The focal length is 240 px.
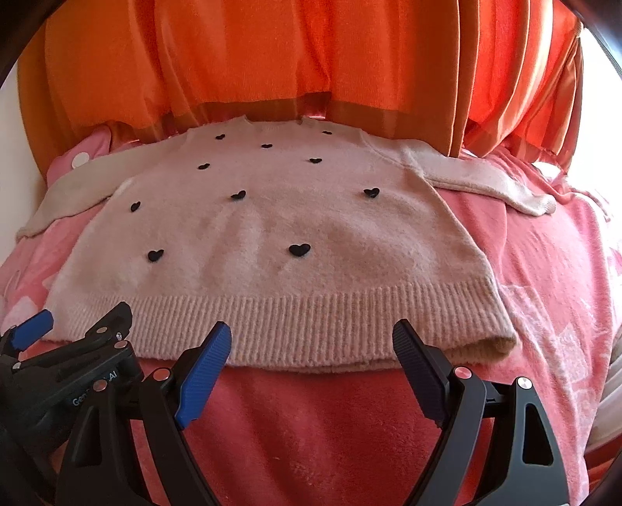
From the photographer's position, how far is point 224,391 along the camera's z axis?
0.460 feet

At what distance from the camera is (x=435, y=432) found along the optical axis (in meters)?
0.117

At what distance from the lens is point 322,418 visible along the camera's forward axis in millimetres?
132

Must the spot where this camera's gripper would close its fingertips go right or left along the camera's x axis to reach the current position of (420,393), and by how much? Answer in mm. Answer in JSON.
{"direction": "right", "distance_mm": 42}

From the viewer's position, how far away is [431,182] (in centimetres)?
32.8

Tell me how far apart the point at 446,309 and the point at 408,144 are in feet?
1.254

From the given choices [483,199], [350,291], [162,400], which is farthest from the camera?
[483,199]

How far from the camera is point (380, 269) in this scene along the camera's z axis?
0.201m

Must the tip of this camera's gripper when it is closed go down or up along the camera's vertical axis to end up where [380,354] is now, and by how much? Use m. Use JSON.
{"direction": "down", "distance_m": 0.030}

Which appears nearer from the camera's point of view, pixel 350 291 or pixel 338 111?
pixel 350 291

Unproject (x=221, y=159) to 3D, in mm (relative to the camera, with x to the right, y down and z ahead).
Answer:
(-146, -159, 344)

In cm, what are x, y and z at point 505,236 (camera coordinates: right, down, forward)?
(28.4, -3.2, 26.3)

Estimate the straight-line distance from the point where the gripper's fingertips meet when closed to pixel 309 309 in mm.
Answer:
50

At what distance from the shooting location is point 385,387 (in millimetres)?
145

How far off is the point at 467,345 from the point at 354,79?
0.478m

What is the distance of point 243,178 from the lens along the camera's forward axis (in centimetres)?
30.3

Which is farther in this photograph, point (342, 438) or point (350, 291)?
point (350, 291)

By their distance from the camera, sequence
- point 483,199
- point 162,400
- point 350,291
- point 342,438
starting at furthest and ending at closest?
point 483,199
point 350,291
point 342,438
point 162,400

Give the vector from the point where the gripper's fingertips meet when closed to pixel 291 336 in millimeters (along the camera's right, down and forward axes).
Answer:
(-15, 20, 37)

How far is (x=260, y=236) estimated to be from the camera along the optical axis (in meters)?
0.231

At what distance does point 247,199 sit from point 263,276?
116 millimetres

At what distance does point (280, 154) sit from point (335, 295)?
10.44 inches

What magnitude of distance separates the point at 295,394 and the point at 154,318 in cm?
13.0

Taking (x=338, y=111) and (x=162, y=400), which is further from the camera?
(x=338, y=111)

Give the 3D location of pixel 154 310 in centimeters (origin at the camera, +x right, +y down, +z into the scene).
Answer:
(-13.6, 4.6, 17.1)

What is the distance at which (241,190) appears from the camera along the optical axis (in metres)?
0.280

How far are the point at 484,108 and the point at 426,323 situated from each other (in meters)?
0.657
